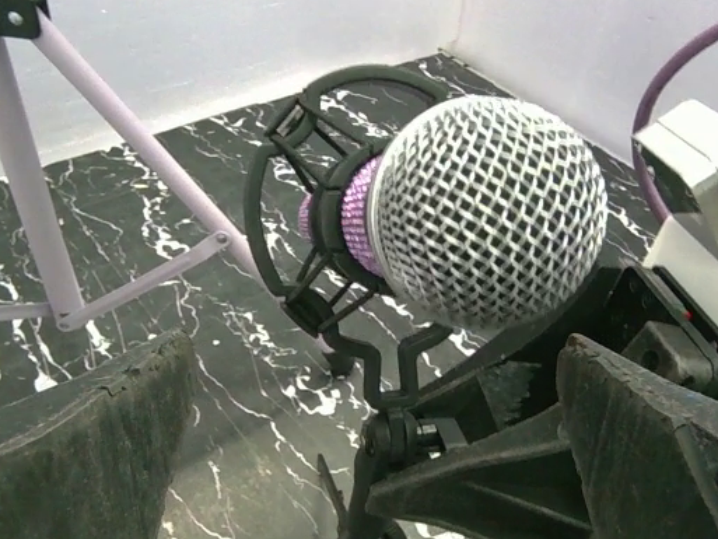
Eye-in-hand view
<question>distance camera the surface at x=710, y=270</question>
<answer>About 19.2 centimeters from the camera.</answer>
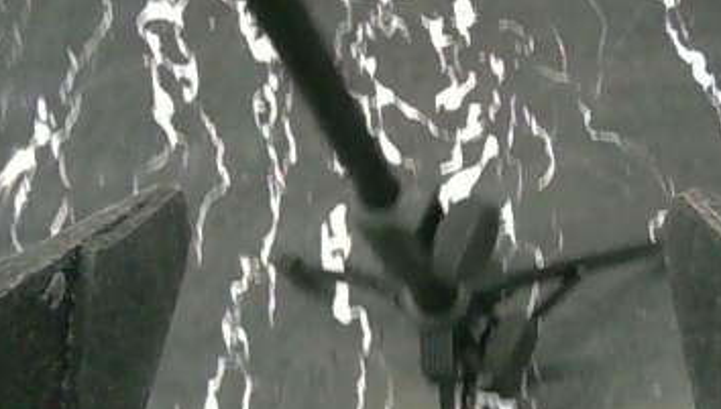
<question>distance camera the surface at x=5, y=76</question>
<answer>About 50.5 centimeters from the camera.</answer>
